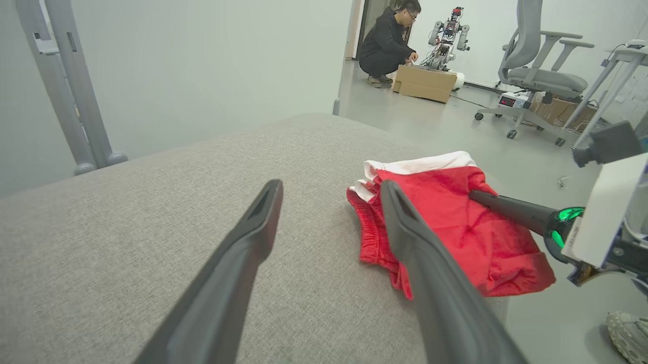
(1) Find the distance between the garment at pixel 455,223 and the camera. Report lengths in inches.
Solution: approx. 9.4 inches
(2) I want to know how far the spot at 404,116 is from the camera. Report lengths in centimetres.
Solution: approx. 207.9 centimetres
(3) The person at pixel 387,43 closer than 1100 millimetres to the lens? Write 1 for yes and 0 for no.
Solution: 0
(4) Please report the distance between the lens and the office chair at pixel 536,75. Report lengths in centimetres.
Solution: approx. 180.2 centimetres
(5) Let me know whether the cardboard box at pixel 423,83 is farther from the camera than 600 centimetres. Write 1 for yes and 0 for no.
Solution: 0
